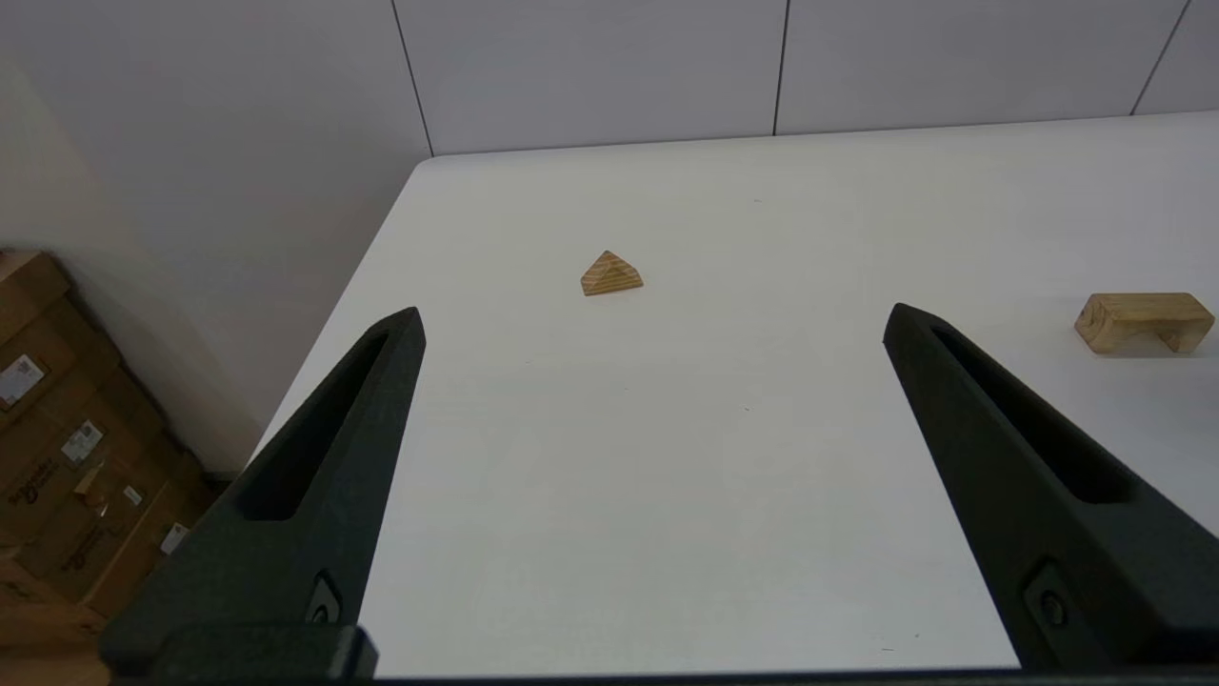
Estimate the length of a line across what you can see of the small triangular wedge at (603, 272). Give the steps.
Real size ≈ 4.2 cm
Endpoints: (581, 277), (633, 267)
Size in pixels = √((633 − 581)² + (277 − 267)²) = 53 px
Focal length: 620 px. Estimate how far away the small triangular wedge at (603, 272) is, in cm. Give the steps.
Distance = focal length × real size ÷ size in pixels = 620 × 4.2 ÷ 53 = 49.1 cm
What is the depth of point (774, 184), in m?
0.623
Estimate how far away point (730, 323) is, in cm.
46.0
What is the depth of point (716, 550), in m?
0.321
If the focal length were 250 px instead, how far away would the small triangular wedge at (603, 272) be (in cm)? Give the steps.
Distance = focal length × real size ÷ size in pixels = 250 × 4.2 ÷ 53 = 19.8 cm
